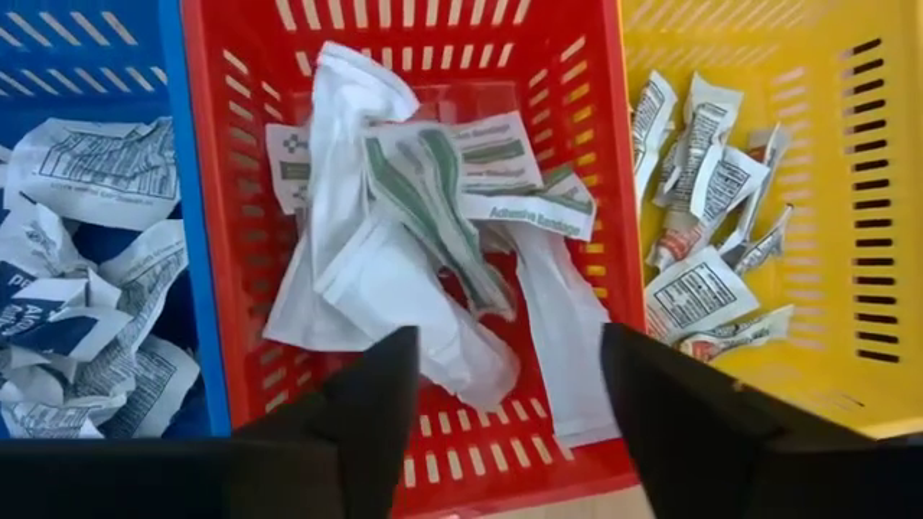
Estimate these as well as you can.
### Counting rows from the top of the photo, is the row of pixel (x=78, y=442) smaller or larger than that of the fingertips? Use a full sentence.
The row number is larger for pixel (x=78, y=442).

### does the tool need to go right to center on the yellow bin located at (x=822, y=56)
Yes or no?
Yes

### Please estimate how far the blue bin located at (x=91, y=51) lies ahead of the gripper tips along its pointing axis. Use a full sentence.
Measured along the approach axis, the fingertips are short of the blue bin located at (x=91, y=51) by 4.8 cm.

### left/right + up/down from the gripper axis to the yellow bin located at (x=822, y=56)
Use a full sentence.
To center the yellow bin located at (x=822, y=56) on the tool axis, the gripper moves 12.5 cm right and 6.7 cm up.

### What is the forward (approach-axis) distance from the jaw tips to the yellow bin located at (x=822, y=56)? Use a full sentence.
Counting only the direction the gripper points, the yellow bin located at (x=822, y=56) is ahead of the jaw tips by 9.5 cm.

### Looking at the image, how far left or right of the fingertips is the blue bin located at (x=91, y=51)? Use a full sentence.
Lining my fingers up with the blue bin located at (x=91, y=51) takes a sideways move of 11.6 cm left.

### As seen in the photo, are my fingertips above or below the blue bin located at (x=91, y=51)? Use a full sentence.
In the photo, the fingertips are below the blue bin located at (x=91, y=51).

